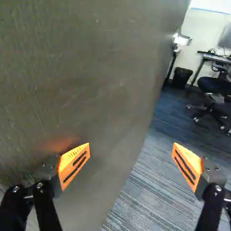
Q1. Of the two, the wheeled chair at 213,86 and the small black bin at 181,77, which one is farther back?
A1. the small black bin

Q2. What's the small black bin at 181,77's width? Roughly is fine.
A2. roughly 1 foot

